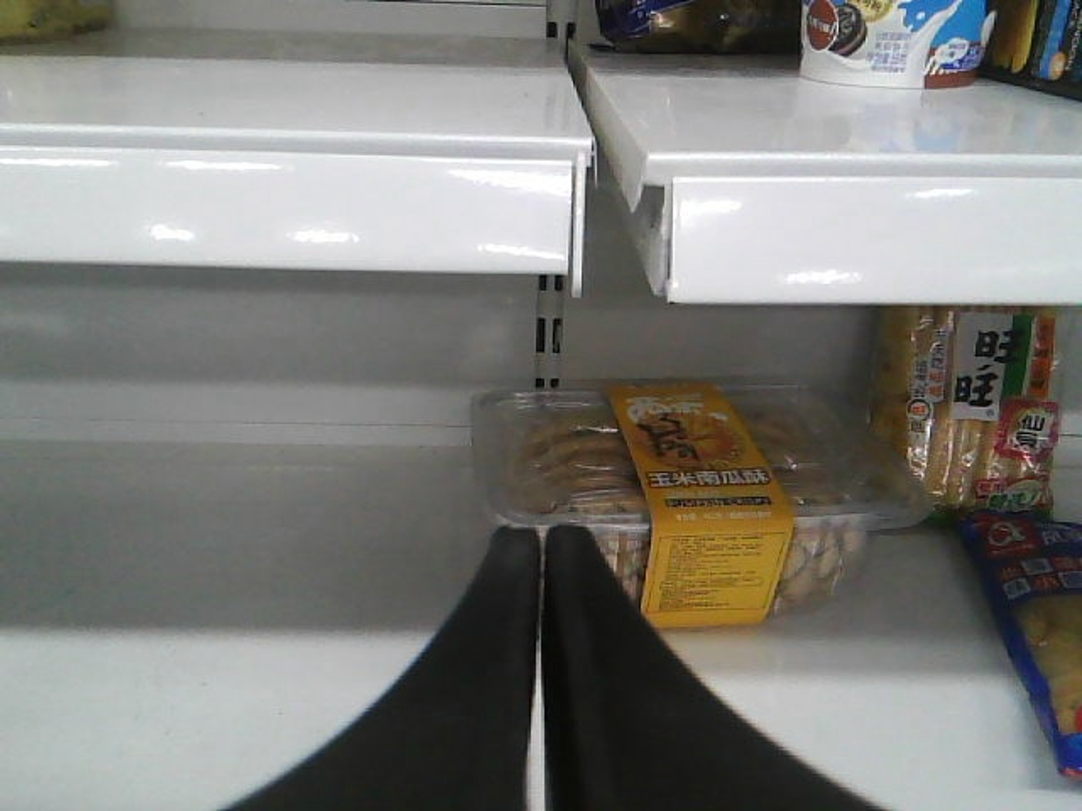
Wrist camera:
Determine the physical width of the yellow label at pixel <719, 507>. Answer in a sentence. The true width of the yellow label at pixel <719, 507> is 7.2 cm.
